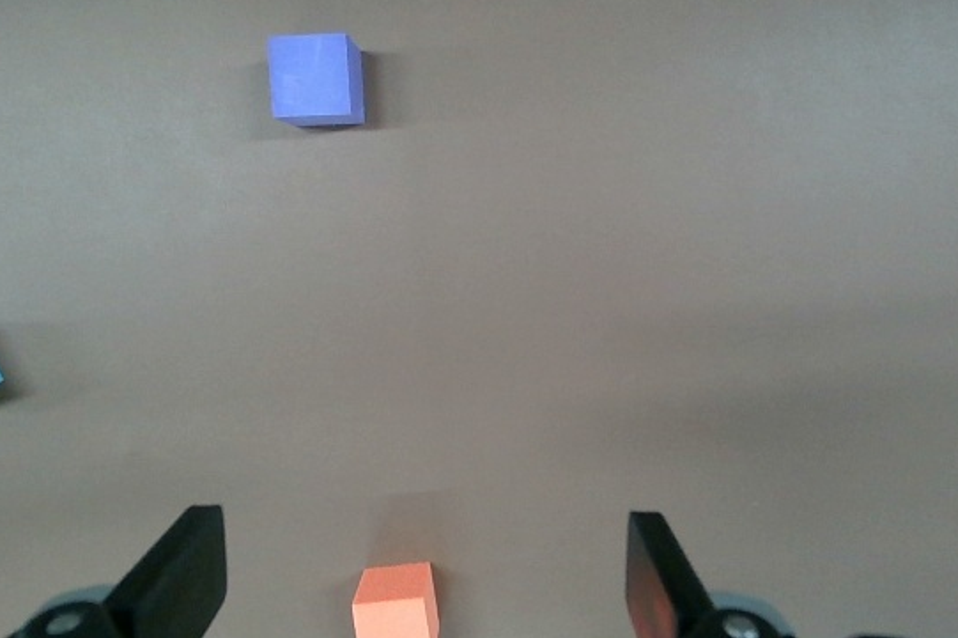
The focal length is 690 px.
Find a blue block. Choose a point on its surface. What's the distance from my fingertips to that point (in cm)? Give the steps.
Where the fingertips would meet: at (432, 523), depth ≈ 16.4 cm
Blue block: at (314, 68), depth ≈ 50.9 cm
Ahead = object depth - fingertip depth = 50.9 - 16.4 = 34.5 cm
Right of the fingertips ≈ -11.0 cm
Down from the fingertips ≈ -21.3 cm
Straight-line distance = sqrt(ahead^2 + right^2 + down^2) = sqrt(34.5^2 + (-11.0)^2 + (-21.3)^2) = 42.0 cm
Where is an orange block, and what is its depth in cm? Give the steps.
Location: (395, 599)
Edges: (355, 623), (436, 614)
Size in the image = sqrt((436 - 355)^2 + (623 - 614)^2) = 81 px
True size ≈ 6.7 cm
Distance = focal length * true size / size in the image = 690 * 6.7 / 81 = 57.1 cm
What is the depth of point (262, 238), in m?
0.584
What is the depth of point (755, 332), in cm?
58.9
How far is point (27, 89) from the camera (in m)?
0.572
